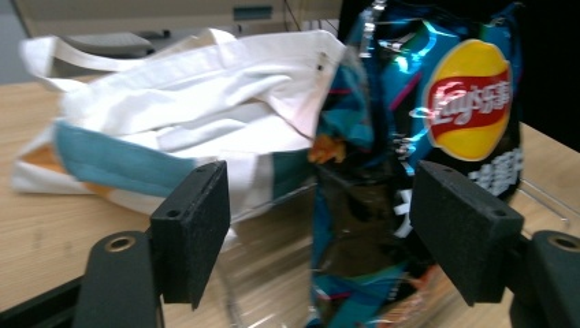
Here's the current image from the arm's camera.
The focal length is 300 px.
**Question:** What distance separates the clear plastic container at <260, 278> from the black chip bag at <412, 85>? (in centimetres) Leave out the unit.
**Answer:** 17.9

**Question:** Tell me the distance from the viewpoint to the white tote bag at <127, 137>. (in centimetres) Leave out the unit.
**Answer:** 30.6

